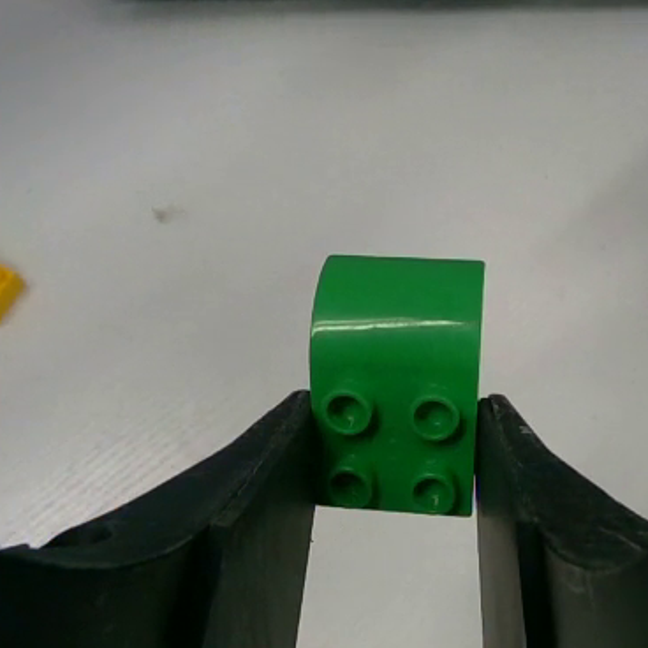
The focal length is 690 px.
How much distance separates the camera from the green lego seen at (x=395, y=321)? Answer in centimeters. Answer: Maybe 12.4 centimeters.
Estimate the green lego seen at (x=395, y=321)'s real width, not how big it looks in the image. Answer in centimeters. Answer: Close to 3.1 centimeters.
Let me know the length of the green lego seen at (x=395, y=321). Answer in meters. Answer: It's 0.049 meters long.
